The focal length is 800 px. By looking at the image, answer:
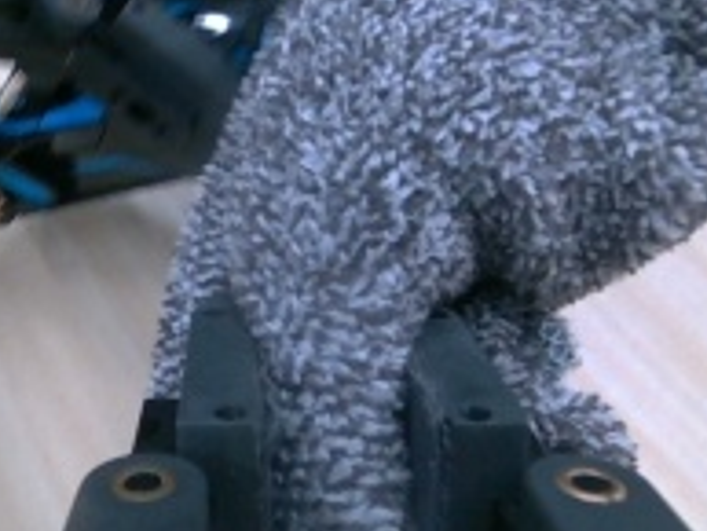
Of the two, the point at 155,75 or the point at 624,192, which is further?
the point at 155,75

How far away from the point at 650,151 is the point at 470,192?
0.02m

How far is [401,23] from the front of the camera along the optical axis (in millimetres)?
94

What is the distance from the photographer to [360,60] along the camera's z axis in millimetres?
94

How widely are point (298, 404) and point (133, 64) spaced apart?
0.08 m

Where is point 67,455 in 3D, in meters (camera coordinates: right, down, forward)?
(-0.079, 0.052, 0.209)

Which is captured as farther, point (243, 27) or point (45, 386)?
point (45, 386)

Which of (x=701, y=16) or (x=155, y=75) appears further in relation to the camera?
(x=155, y=75)

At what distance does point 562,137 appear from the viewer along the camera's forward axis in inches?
3.62

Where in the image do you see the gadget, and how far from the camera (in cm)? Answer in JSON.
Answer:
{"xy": [78, 148], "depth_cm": 19.7}

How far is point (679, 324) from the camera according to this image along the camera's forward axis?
0.790ft

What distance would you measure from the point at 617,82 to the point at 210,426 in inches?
2.31

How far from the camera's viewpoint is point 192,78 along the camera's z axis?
14.1 centimetres

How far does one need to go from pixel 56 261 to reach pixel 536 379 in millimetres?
189

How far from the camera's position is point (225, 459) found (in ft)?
0.24

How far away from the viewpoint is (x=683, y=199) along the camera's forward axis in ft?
0.31

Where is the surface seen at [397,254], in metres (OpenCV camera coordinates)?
(0.005, -0.001, 0.091)

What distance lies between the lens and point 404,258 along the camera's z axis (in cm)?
9.1

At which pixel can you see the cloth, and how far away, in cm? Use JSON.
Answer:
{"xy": [496, 108], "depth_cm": 9.2}
